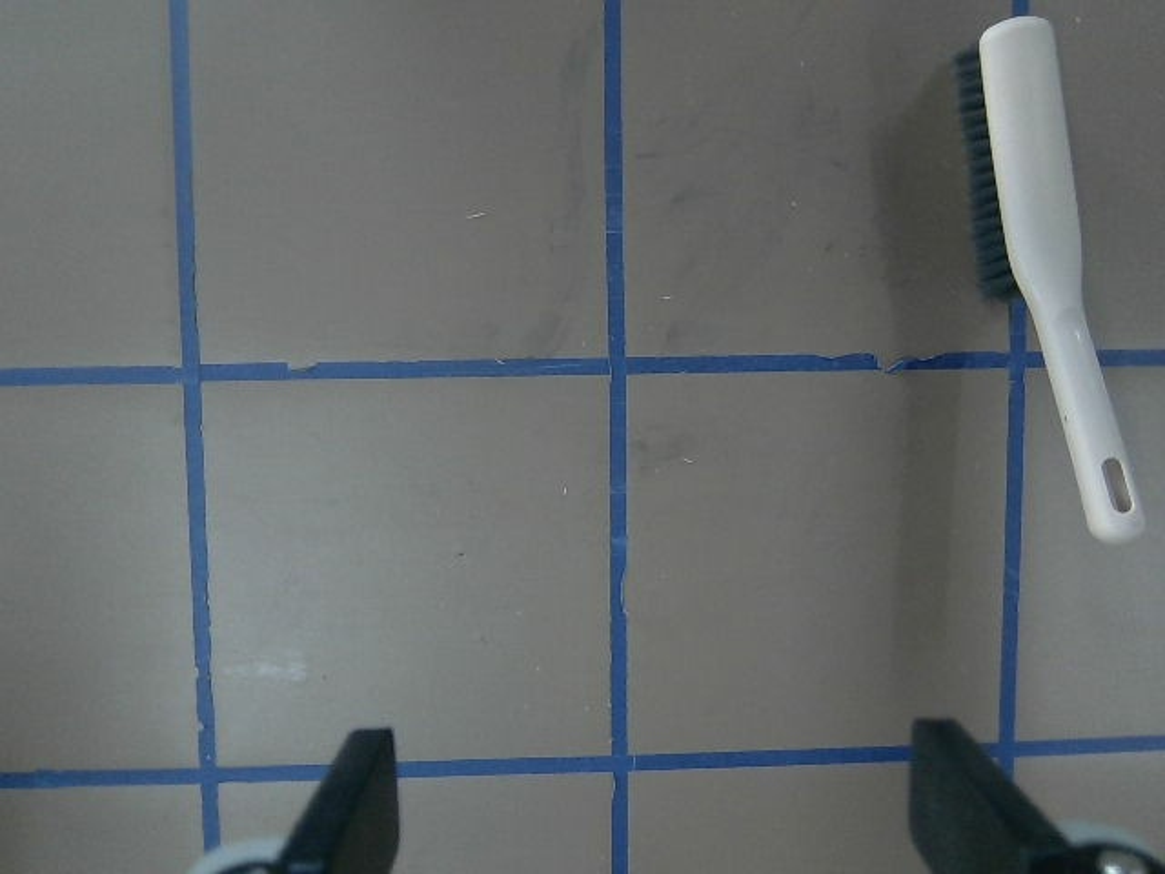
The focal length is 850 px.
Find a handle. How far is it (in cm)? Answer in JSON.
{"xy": [1114, 518], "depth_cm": 41.8}
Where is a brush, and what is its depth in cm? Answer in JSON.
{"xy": [1025, 219], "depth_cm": 44.0}
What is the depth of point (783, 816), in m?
0.517
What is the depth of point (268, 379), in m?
0.484
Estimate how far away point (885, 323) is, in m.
0.495
